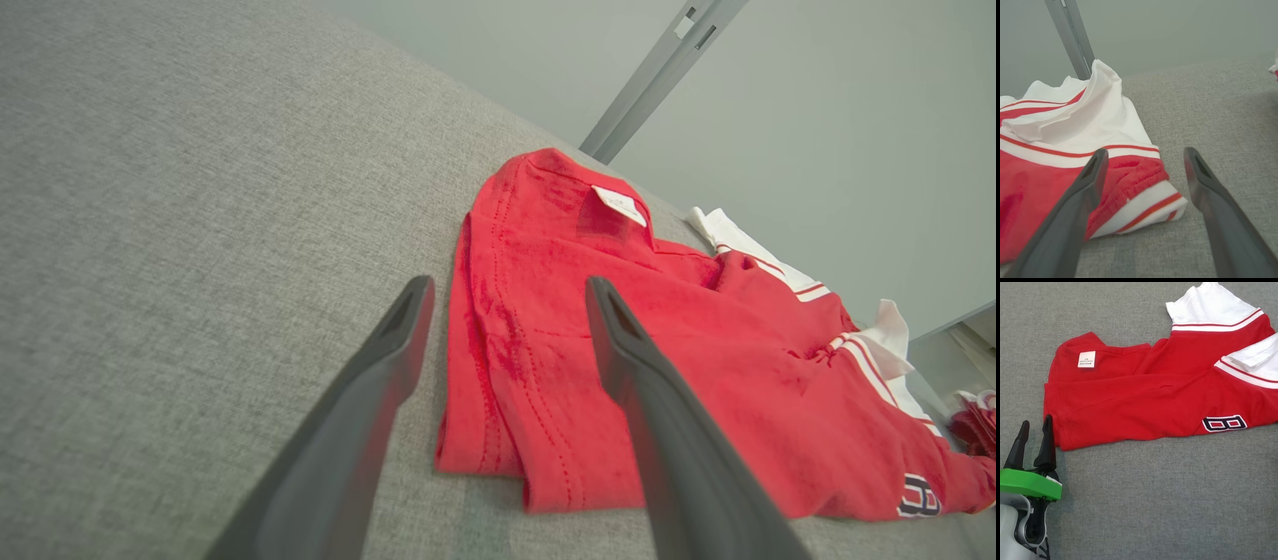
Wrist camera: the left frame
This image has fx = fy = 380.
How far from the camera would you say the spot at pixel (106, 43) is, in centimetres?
Roughly 14.3 cm from the viewpoint.

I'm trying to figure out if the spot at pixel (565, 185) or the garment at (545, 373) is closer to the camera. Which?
The garment at (545, 373), I think.

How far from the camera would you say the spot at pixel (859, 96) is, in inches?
21.0 in or so.

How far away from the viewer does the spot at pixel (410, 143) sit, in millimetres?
200 mm, roughly.

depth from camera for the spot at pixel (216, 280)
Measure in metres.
It's roughly 0.110 m from the lens.

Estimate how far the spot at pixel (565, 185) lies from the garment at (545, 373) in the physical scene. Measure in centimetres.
Approximately 11.2 cm.

